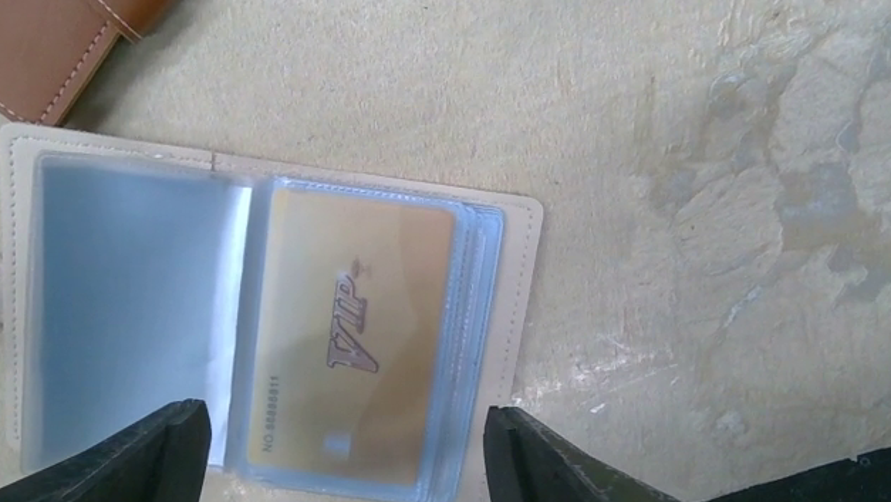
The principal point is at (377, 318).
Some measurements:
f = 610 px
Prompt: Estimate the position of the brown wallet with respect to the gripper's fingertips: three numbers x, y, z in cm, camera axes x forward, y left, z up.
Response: (1.6, 9.0, 10.3)

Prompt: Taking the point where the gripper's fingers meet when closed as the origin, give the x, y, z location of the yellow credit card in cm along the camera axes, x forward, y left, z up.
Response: (3.2, -0.2, 4.3)

